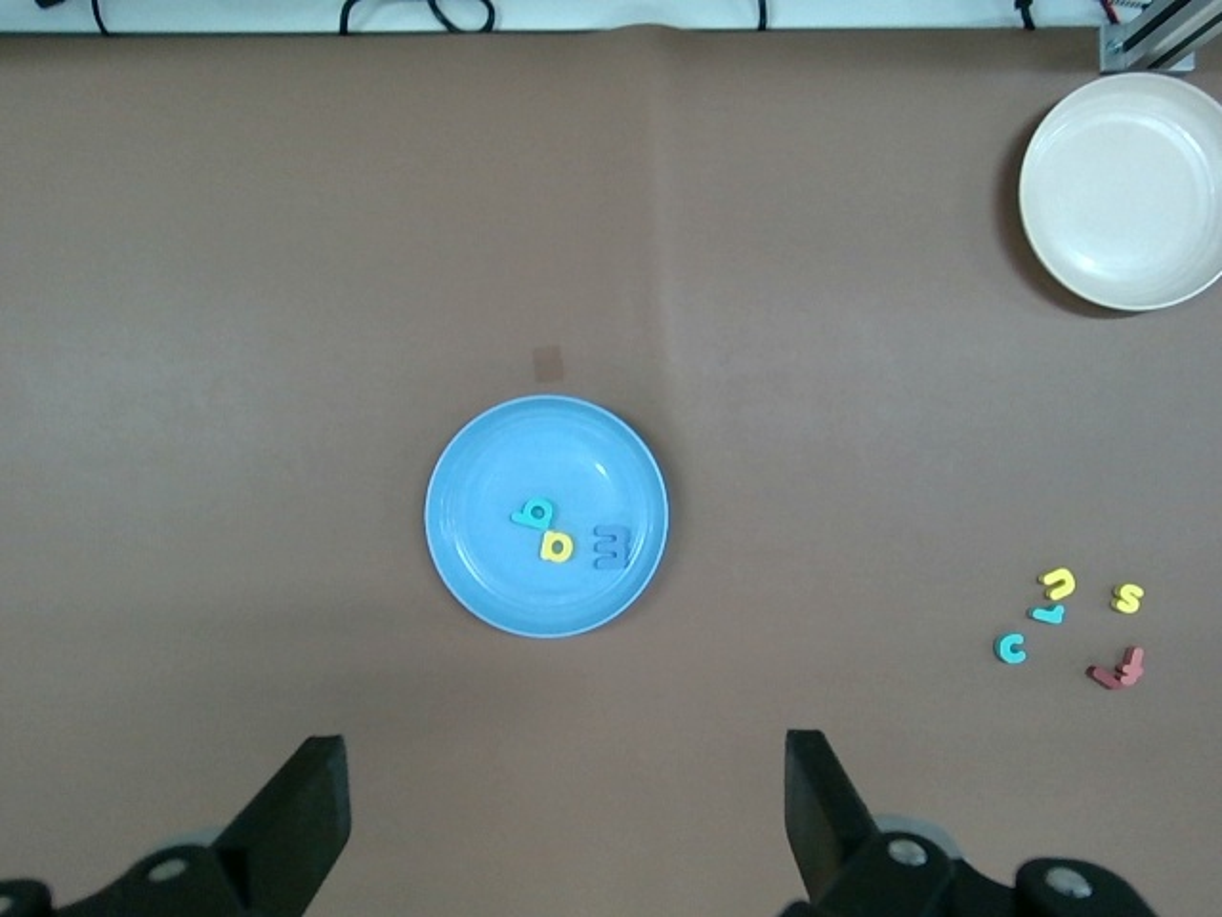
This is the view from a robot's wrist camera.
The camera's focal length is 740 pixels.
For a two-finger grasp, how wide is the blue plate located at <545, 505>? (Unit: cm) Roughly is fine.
~20 cm.
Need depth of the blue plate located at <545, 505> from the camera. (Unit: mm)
~619 mm.
